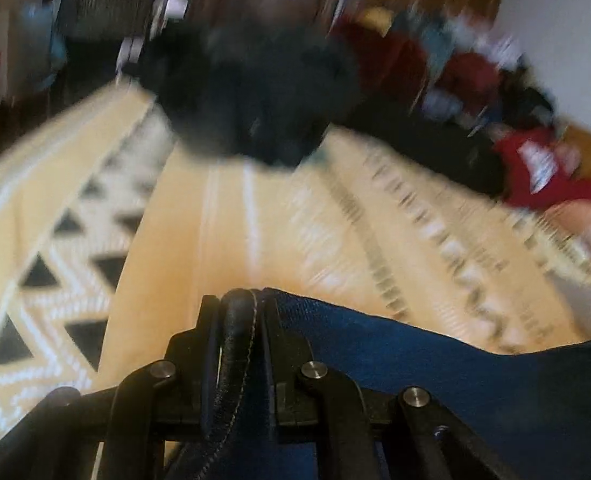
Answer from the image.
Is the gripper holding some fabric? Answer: Yes, it is.
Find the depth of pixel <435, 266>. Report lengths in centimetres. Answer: 50.5 centimeters.
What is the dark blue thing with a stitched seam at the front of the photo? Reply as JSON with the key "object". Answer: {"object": "piece of fabric"}
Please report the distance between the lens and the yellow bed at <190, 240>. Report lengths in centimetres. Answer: Maybe 33.9 centimeters.
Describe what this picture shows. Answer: A black gripper pinches a piece of dark blue fabric in front of a yellowish patterned surface that looks like a bedspread, with dark and red cloth items piled in the blurry background.
